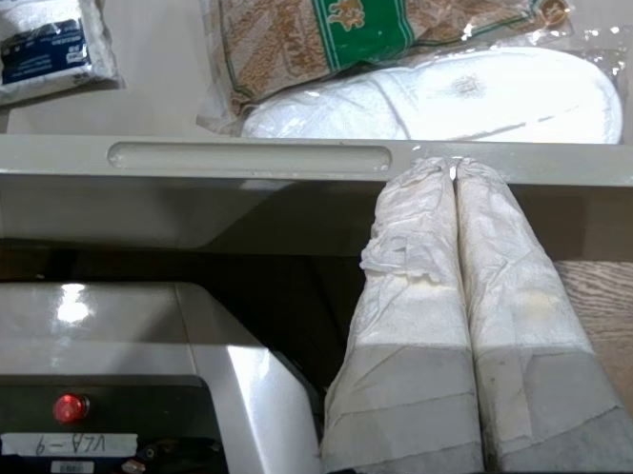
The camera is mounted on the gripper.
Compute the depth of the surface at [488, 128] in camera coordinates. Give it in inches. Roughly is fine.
approx. 14 in

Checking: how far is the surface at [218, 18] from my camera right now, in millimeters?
approx. 406 mm

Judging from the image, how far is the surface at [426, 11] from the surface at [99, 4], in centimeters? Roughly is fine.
approx. 25 cm

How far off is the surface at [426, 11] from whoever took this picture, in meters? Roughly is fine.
approx. 0.38 m

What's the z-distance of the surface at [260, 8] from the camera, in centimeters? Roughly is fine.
approx. 39 cm

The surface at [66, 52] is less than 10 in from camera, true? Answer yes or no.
no

